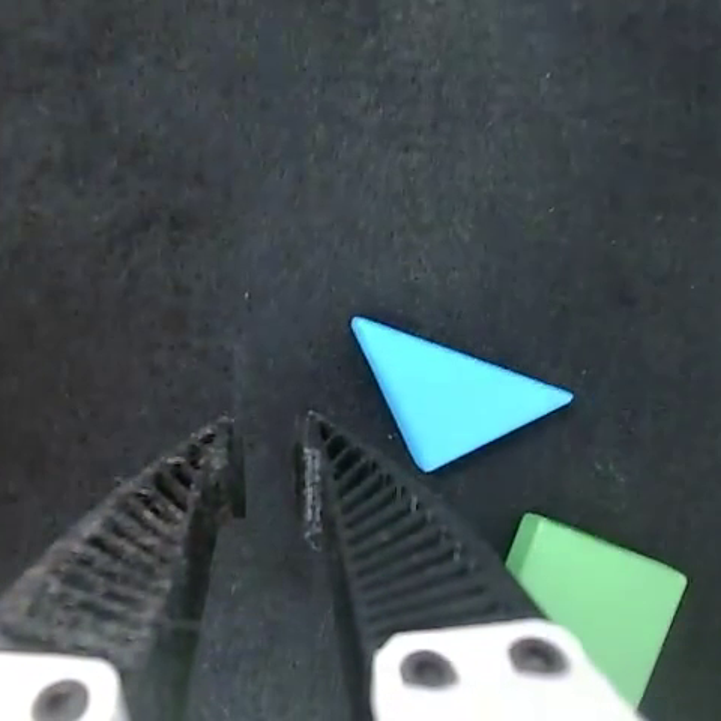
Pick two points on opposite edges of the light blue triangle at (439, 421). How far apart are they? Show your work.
Physical size ~ 2.5 cm
Edges: (422, 471), (464, 353)
Size in the image = sqrt((464 - 422)**2 + (471 - 353)**2) = 125 px
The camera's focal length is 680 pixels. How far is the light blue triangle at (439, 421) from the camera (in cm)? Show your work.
Depth = focal length * physical size / size in the image = 680 * 2.5 / 125 = 13.6 cm
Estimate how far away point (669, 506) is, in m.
0.150
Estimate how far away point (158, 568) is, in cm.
9.2
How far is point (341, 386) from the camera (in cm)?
14.4
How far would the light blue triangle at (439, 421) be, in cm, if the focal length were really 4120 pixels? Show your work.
Depth = focal length * physical size / size in the image = 4120 * 2.5 / 125 = 82.4 cm
